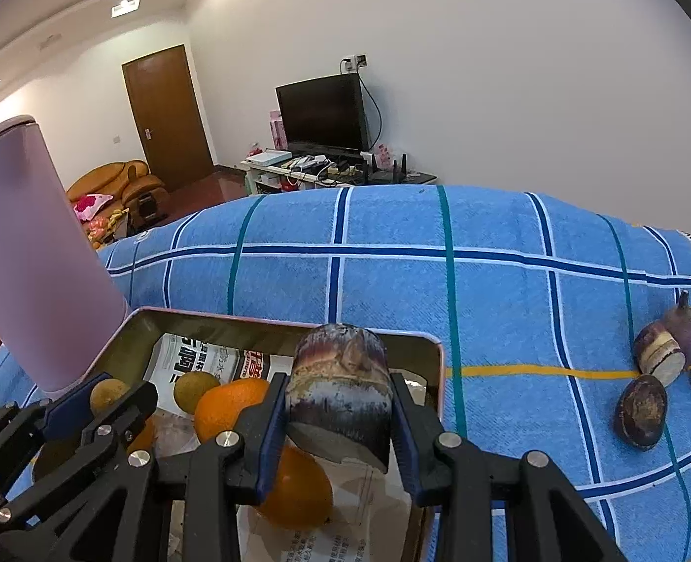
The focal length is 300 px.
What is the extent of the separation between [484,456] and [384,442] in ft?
0.109

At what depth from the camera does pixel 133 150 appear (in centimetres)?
296.1

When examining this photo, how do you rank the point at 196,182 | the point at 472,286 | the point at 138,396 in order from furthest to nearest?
the point at 196,182 → the point at 472,286 → the point at 138,396

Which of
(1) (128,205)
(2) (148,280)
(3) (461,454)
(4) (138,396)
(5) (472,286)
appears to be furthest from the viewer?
(1) (128,205)

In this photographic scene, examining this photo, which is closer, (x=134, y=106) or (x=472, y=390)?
(x=472, y=390)

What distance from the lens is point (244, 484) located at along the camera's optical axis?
2.27 inches

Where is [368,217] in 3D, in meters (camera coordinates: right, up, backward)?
(0.017, 0.047, -0.221)

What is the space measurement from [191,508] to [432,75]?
59.88 inches

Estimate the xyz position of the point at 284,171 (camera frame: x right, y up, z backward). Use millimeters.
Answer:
(-370, 679, -1768)

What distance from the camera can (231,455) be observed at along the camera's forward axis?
0.210ft

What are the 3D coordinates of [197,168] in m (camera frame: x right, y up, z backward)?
(-2.060, 1.629, -3.699)

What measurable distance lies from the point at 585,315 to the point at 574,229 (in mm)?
67

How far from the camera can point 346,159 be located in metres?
1.564

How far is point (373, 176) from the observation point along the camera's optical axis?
1.349 metres

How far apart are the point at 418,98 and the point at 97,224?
2078 mm

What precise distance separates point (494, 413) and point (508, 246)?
115mm

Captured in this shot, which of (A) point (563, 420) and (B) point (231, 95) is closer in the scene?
(A) point (563, 420)

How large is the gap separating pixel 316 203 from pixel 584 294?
220 mm

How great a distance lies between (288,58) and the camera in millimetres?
1723

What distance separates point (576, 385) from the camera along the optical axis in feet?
0.457

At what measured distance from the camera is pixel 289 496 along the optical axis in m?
0.095

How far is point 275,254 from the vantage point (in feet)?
0.720

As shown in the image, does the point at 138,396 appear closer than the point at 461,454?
No
